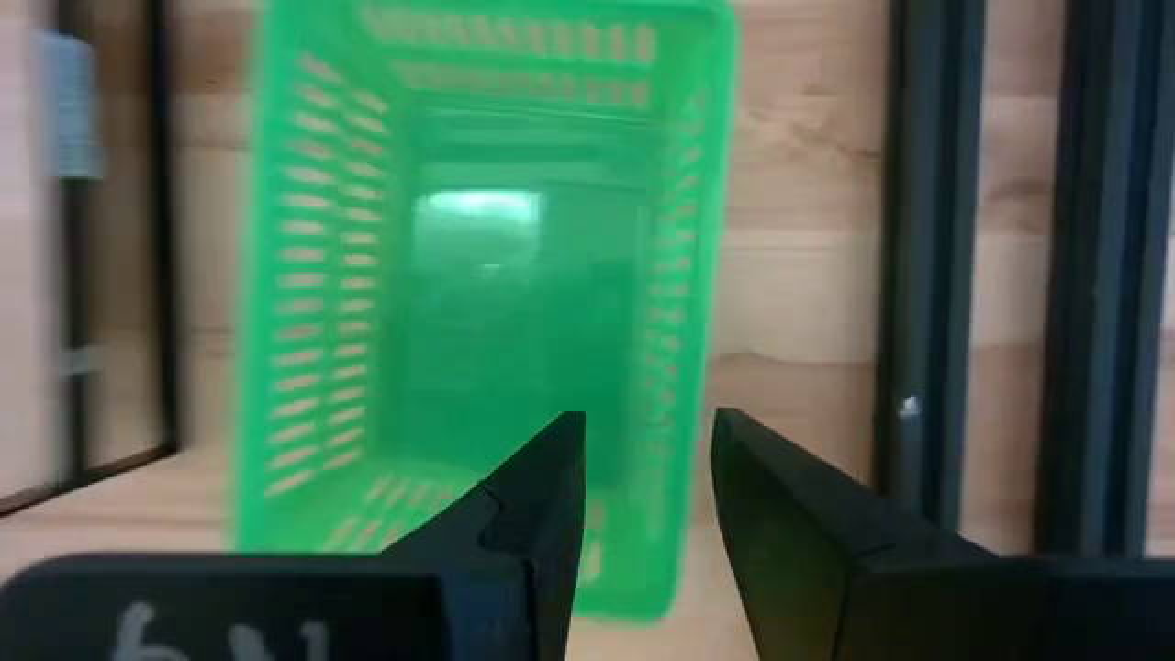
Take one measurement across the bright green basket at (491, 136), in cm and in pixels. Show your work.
Actual size ≈ 11.4 cm
Edges: (246, 274), (709, 313)
Size in pixels = √((709 − 246)² + (313 − 274)²) = 465 px
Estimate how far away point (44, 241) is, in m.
0.205
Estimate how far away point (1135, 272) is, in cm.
17.7
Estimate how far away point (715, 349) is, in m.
0.199
